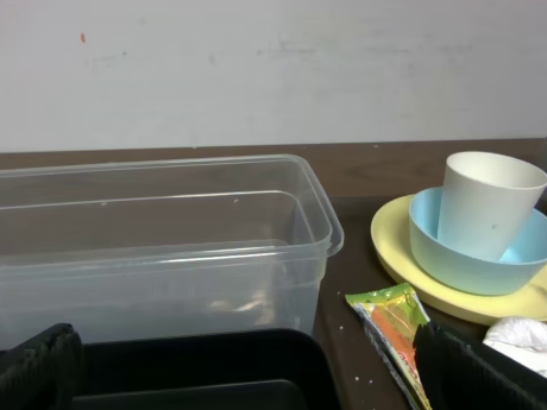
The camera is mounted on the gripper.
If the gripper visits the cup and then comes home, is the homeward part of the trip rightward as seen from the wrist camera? No.
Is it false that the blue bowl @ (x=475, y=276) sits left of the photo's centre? Yes.
